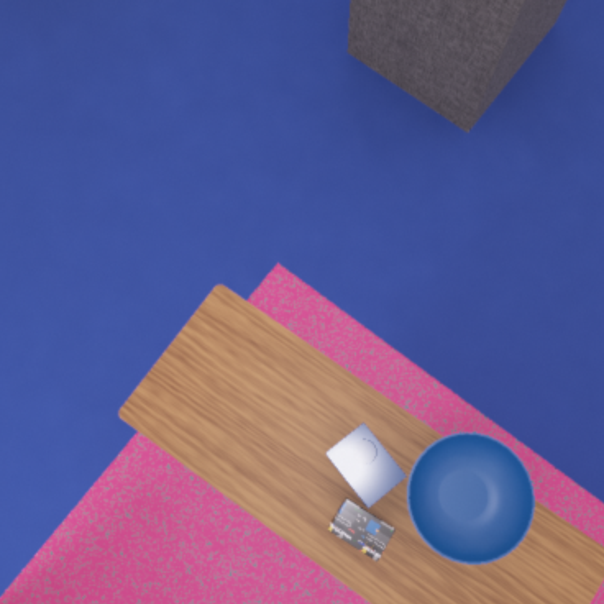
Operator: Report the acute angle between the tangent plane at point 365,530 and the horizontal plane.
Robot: 0°.
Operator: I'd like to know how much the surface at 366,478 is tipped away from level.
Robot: 0°.
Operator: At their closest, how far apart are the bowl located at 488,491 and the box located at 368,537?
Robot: 2.4 centimeters.
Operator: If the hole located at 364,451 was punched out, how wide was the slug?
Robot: 3.3 centimeters.
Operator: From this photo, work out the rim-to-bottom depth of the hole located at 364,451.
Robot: 1.1 centimeters.
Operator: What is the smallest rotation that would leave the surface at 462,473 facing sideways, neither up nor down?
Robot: 88°.
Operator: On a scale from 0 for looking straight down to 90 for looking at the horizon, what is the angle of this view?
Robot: 17°.
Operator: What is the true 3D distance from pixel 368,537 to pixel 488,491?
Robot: 18.7 centimeters.
